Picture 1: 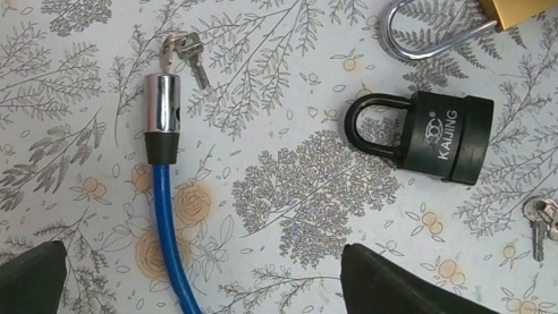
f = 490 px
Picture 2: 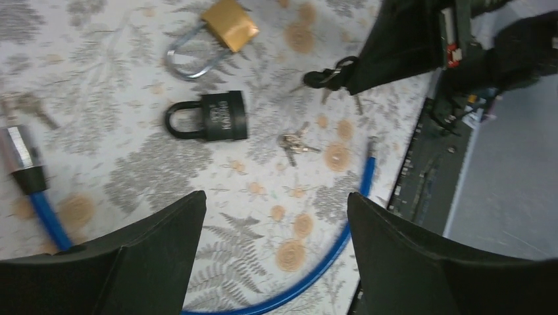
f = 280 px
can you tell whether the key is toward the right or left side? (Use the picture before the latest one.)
left

